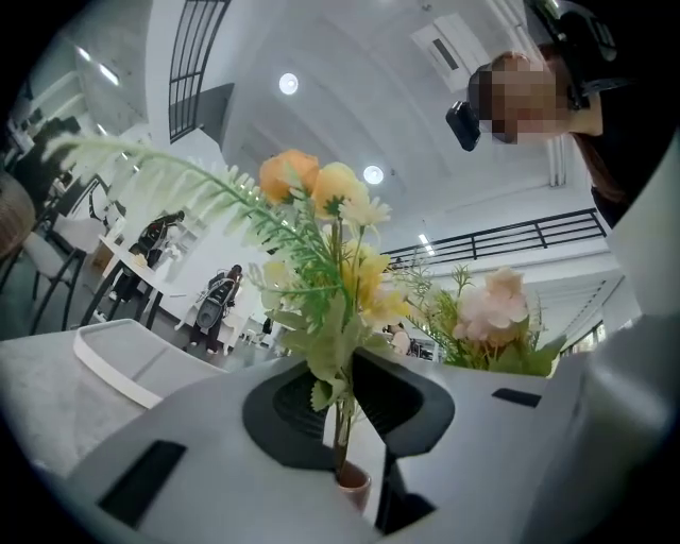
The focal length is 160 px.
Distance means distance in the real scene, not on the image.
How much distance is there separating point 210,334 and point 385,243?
670.5cm

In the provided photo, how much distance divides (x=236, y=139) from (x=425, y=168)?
21.635ft

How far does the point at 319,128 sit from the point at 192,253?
15.483 ft

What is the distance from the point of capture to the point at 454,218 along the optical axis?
4.61 metres

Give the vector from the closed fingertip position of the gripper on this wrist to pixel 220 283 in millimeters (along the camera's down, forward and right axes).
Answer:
(143, 2191, -2021)

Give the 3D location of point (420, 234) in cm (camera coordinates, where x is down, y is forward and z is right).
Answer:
(-145.4, 582.0, 307.5)

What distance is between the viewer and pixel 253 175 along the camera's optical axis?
5.85 metres

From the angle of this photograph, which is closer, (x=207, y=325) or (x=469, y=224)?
(x=207, y=325)

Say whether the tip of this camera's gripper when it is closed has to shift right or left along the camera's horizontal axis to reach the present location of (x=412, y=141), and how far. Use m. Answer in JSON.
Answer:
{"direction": "right", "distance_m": 1.879}

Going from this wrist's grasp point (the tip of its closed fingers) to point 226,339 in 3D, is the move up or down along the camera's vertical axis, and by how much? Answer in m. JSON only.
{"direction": "down", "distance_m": 1.244}

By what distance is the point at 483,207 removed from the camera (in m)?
3.76

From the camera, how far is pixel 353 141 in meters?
3.96

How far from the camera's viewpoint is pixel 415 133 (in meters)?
3.14

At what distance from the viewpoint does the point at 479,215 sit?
402.9cm

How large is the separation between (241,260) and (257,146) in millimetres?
4874

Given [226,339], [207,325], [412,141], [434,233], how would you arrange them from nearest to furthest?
1. [207,325]
2. [226,339]
3. [412,141]
4. [434,233]

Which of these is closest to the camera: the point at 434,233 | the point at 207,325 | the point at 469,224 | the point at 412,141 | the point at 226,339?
the point at 207,325

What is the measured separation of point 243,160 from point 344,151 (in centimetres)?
435.6

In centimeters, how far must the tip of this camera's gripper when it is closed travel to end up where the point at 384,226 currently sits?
663.3

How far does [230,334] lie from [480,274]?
14.901ft

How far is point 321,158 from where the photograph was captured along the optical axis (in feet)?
15.55

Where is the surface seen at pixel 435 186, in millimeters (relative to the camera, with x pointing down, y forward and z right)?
(-2570, 4113, 2825)

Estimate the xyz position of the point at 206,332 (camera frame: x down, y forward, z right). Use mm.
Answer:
(1036, 2165, -2296)

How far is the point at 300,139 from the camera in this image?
4291mm

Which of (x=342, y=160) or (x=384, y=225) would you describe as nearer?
(x=342, y=160)

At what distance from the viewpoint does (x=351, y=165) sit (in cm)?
464.2

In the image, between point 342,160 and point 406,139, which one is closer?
point 406,139
